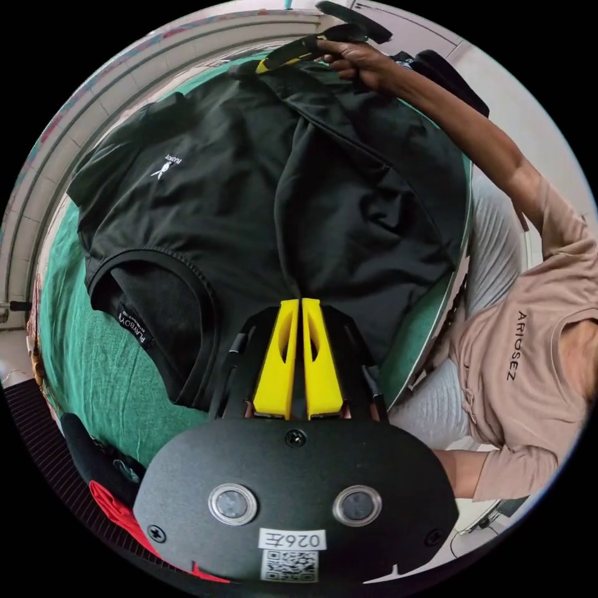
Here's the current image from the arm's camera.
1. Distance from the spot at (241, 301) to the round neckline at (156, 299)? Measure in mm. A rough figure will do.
About 106 mm
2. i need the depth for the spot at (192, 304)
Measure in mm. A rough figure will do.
About 171 mm
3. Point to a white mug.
No white mug in view, so I can't say.
